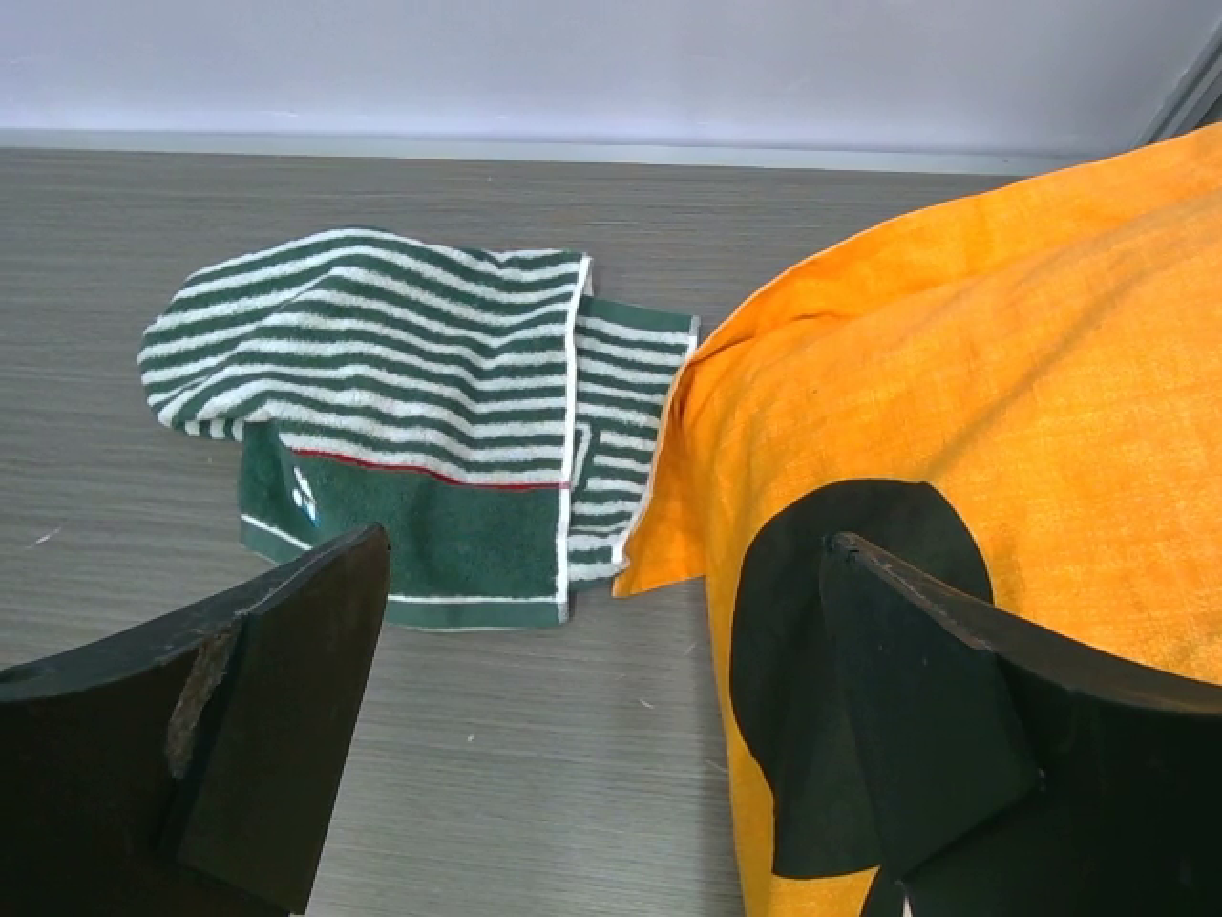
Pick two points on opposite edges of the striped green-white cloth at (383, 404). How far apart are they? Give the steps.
True span: about 33.4 cm
Edge pixels: (148, 330), (647, 487)
Apparent span = sqrt((647 - 148)^2 + (487 - 330)^2) = 523 px
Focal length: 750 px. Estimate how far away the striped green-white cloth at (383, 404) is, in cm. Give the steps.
Distance = focal length * true span / apparent span = 750 * 33.4 / 523 = 47.9 cm
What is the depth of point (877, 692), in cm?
11.7
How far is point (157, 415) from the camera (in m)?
0.473
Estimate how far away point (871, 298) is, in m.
0.383
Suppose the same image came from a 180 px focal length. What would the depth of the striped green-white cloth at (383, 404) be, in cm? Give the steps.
Distance = focal length * true span / apparent span = 180 * 33.4 / 523 = 11.5 cm
